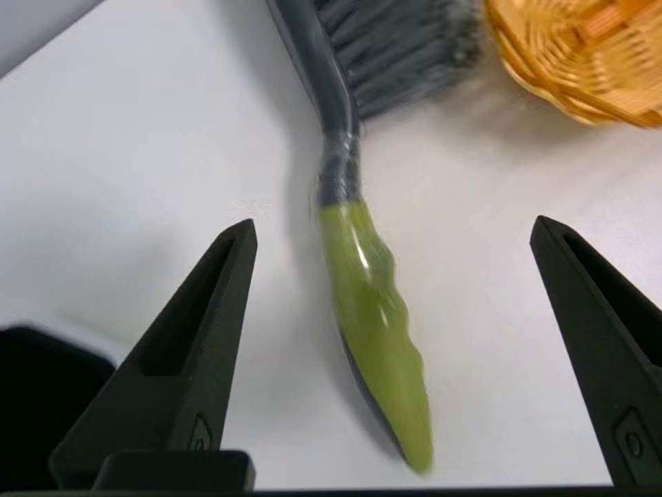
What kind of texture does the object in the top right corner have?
It has a woven, wicker-like texture.
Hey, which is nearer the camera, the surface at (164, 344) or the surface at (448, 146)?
Looks like the surface at (164, 344).
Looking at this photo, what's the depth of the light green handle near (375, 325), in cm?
I'd estimate 17.5 centimeters.
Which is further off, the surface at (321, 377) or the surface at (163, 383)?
The surface at (321, 377), I'd say.
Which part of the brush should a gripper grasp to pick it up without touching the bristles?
Its handle
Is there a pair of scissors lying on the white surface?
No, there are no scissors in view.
